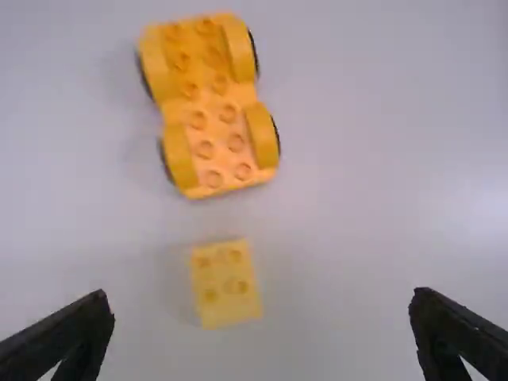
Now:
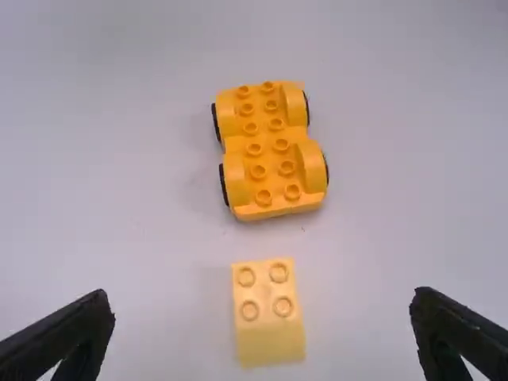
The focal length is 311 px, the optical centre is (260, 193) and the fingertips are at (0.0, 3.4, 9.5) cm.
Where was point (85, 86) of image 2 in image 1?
out of view
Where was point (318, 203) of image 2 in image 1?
[270, 179]
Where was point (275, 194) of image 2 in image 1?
[226, 174]
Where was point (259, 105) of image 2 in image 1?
[196, 54]
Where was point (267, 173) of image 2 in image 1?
[215, 149]
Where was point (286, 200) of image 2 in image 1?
[238, 180]
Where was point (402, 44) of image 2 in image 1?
out of view
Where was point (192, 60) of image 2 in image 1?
out of view
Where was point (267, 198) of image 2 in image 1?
[217, 179]
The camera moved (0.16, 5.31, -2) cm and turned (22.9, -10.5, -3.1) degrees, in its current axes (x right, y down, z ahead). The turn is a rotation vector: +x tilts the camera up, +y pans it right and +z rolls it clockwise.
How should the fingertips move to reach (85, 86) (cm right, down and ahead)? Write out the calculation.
Match in image 1: out of view, so can't triangulate
Depth: about 24.8 cm
Right of the camera: about -14.2 cm
Down from the camera: about -8.6 cm
From the fingertips = (right, down, depth) - fingertips = (-14.2, -8.6, 24.8) - (0.0, 3.4, 9.5) = (-14.2, -12.0, 15.3) cm
Between the fingers? no
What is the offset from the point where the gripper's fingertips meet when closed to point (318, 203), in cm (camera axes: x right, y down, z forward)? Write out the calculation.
Match in image 1: (270, 179)
Lens distortion: small
With the camera's turn undone = (270, 179) rotated by (-22.9, 10.5, 3.1) degrees = (329, 312)
Disparity in y = 312 - 203 = 109 px
Pixels from centre = 312 - 193 = 119 px
Depth = (focal length * move down - pixels from centre * move ahead) / disparity = (311 * 5.31 - 119 * (-2)) / 109 = (1651.41 - (-238)) / 109 = 1889.41 / 109 = 17.3 cm
Right of the camera = (x - centre x) * depth / focal length = (318 - 260) * 17.3 / 311 = 3.2 cm
Down from the camera = (y - centre y) * depth / focal length = (203 - 193) * 17.3 / 311 = 0.6 cm
From the fingertips = (right, down, depth) - fingertips = (3.2, 0.6, 17.3) - (0.0, 3.4, 9.5) = (3.2, -2.8, 7.8) cm
Between the fingers? no
